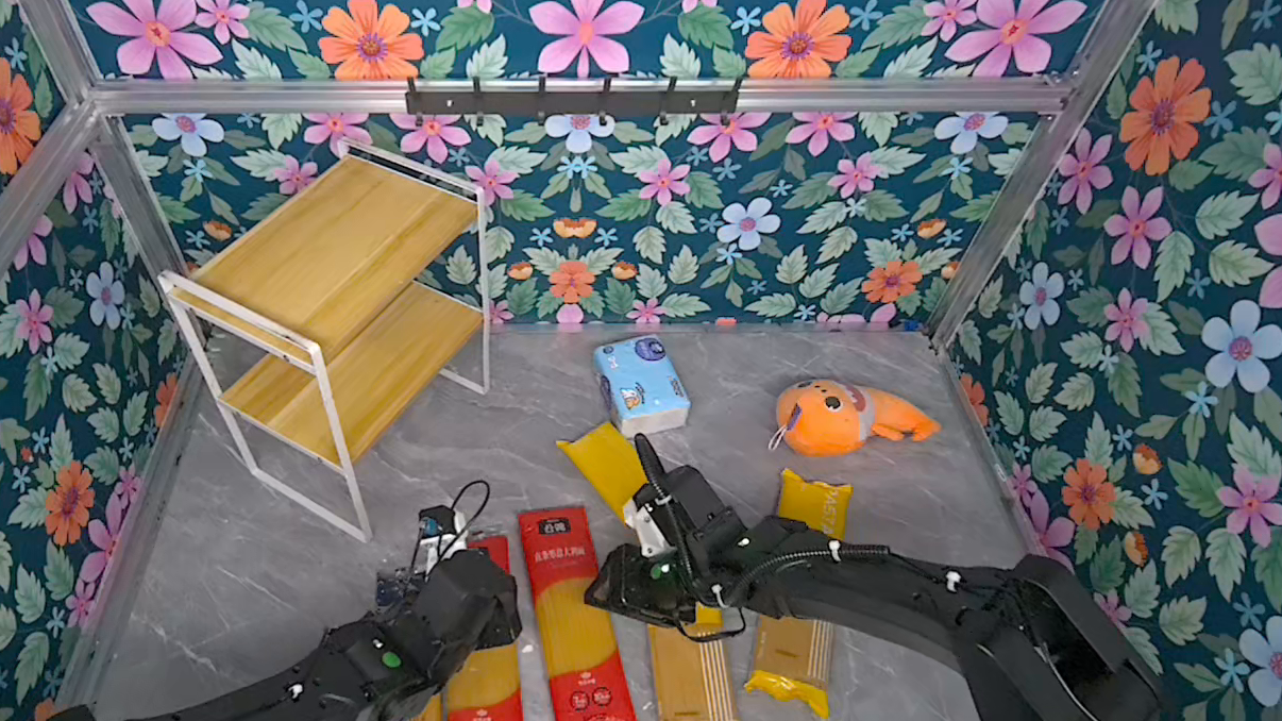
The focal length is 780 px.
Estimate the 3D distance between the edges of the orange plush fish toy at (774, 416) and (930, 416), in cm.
23.6
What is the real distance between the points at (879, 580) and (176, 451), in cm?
94.0
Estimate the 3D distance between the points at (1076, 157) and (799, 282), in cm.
37.1
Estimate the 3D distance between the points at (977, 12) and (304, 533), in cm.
101.8
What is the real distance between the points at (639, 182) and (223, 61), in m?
0.544
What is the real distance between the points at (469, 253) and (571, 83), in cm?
32.6
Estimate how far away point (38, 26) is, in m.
0.872
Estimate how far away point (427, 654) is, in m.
0.647
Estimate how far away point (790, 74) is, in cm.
94.7
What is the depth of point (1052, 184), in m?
1.014
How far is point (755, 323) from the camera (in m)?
1.255
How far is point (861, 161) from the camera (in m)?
1.045
